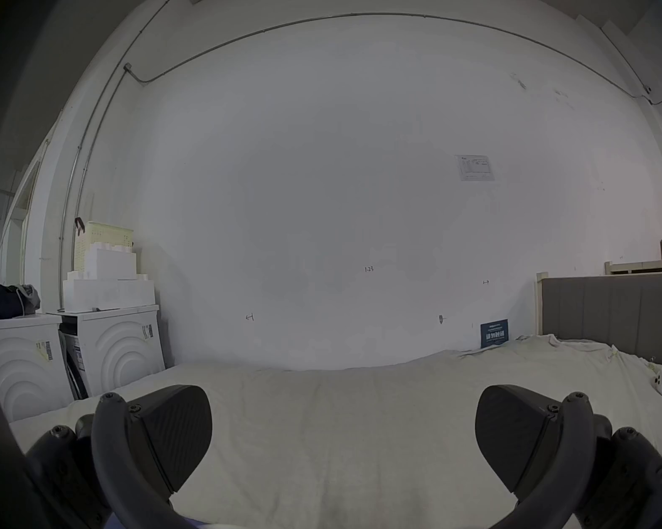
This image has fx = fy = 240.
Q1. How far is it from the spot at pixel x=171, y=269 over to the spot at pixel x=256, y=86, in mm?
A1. 1368 millimeters

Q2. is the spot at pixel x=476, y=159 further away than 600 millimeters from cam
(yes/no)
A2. Yes

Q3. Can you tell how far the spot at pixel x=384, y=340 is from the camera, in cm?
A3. 110.9 centimeters

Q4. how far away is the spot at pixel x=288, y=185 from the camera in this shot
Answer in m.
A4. 1.238 meters

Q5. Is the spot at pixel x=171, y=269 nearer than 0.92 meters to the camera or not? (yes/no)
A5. No

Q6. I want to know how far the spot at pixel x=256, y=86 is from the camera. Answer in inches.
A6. 52.5 inches

